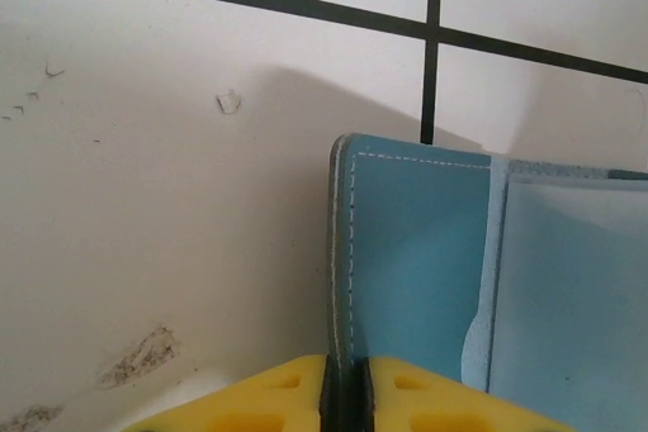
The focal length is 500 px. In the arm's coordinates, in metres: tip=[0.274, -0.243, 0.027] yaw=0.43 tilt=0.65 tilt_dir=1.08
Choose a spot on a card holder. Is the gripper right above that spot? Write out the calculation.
Card holder: pixel (406, 257)
Going straight down, the gripper lands at: (348, 380)
Gap right in the picture ≈ 0.014 m
Gap up in the picture ≈ 0.022 m
Picture right, in the arm's axes = (cos(yaw), sin(yaw)) = (cos(0.43), sin(0.43)) = (0.909, 0.417)
Picture up, in the arm's axes = (-sin(yaw), cos(yaw)) = (-0.417, 0.909)
Move = gap right · picture right + gap up · picture up = 0.014 · (0.909, 0.417) + 0.022 · (-0.417, 0.909) = (0.004, 0.026) m
New position = tip + move = (0.274, -0.243) + (0.004, 0.026) = (0.278, -0.217) m
Length of the move = √(0.004² + 0.026²) = 0.026 m
Lined up (within 0.02 m)? 0.026 ≥ 0.02, so no
